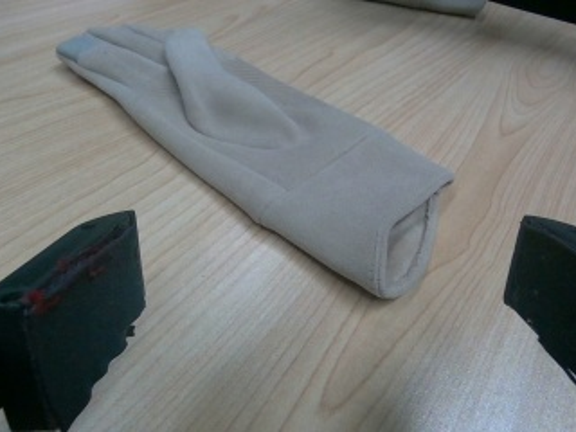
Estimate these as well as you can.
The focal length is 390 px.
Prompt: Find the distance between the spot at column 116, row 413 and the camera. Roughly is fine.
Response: 4 in.

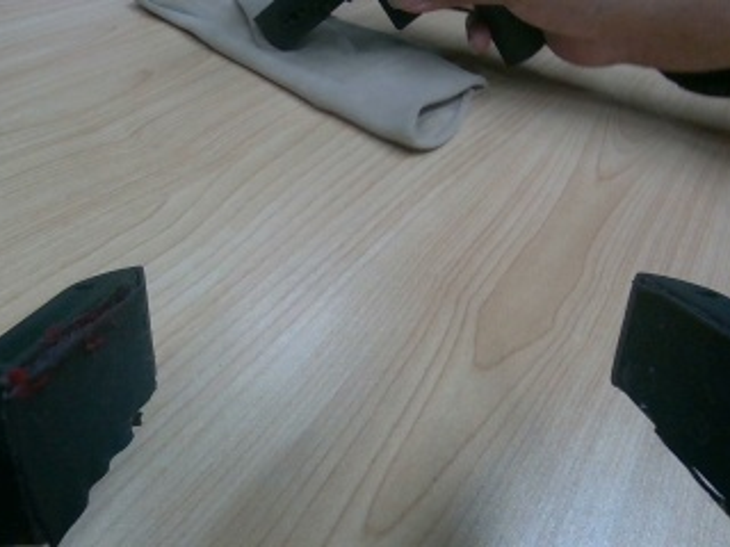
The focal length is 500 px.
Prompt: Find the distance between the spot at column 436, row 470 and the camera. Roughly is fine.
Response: 5 in.

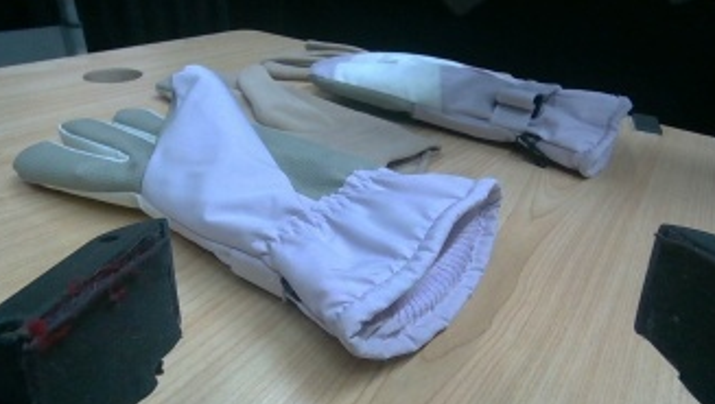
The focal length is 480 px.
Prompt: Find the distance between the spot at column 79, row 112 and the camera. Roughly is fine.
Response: 14 in.

